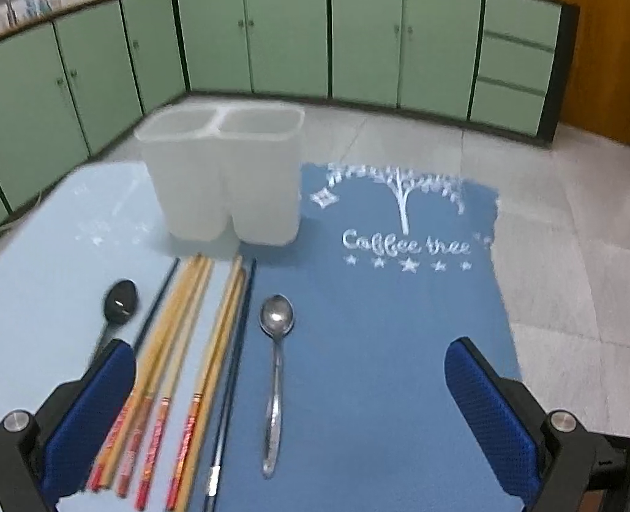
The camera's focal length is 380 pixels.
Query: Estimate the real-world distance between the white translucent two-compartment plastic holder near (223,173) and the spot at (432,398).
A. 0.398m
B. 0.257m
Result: B
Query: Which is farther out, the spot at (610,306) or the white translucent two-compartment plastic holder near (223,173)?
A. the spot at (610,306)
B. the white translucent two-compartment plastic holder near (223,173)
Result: A
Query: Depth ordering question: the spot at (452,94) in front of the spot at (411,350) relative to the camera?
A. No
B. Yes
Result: A
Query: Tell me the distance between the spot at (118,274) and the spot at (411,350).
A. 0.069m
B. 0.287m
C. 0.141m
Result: B
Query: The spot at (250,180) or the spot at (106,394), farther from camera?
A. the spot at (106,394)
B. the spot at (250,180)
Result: B
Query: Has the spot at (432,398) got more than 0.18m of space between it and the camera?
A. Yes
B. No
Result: A
